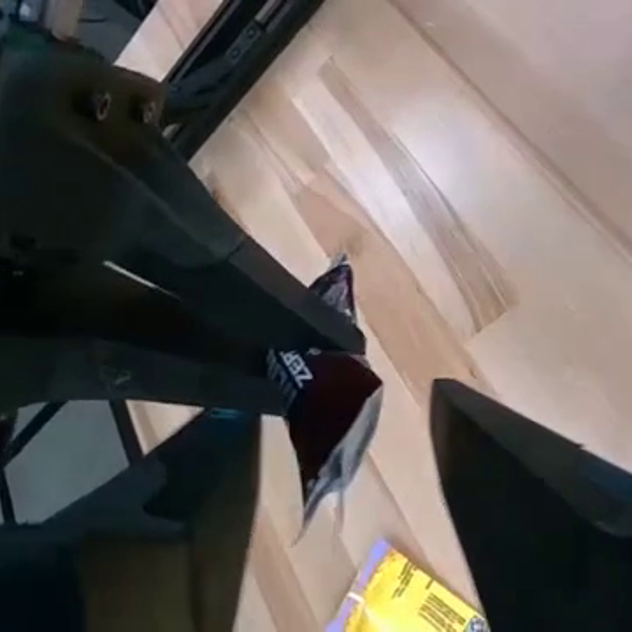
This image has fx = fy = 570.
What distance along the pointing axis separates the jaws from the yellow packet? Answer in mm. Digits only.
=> 146
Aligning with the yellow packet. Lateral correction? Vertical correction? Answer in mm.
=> right: 40, down: 208
